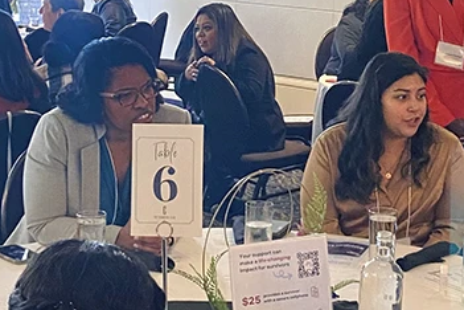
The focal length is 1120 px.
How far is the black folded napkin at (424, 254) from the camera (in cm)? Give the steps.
Edge pixels: (398, 265), (458, 246)
Actual span ≈ 15.4 cm
Apparent span = √((458 - 398)² + (265 - 246)²) = 63 px
Distance from the camera = focal length × actual span / apparent span = 1120 × 15.4 / 63 = 273.8 cm
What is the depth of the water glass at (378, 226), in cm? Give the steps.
Edge pixels: (373, 207), (371, 258)
Actual span ≈ 11.8 cm
Apparent span = √((373 - 371)² + (258 - 207)²) = 51 px
Distance from the camera = focal length × actual span / apparent span = 1120 × 11.8 / 51 = 259.1 cm
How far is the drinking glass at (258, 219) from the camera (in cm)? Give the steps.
Edge pixels: (257, 200), (257, 243)
Actual span ≈ 9.7 cm
Apparent span = 243 - 200 = 43 px
Distance from the camera = focal length × actual span / apparent span = 1120 × 9.7 / 43 = 252.7 cm
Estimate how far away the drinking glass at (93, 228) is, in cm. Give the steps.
Edge pixels: (91, 210), (91, 241)
Actual span ≈ 7.0 cm
Apparent span = 241 - 210 = 31 px
Distance from the camera = focal length × actual span / apparent span = 1120 × 7.0 / 31 = 252.9 cm
